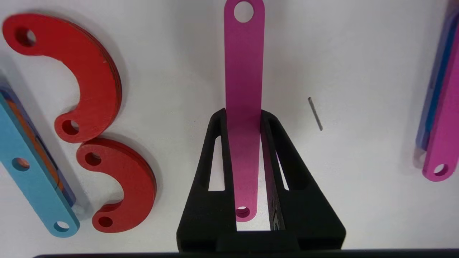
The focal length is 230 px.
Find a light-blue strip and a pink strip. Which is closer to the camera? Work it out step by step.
Light-blue strip: at (32, 168), depth ≈ 13.8 cm
Pink strip: at (244, 89), depth ≈ 11.4 cm
Compare the depths: 11.4 < 13.8
Closer to the camera: pink strip
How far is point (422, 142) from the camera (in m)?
0.16
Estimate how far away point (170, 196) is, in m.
0.17
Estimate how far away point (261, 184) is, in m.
0.16
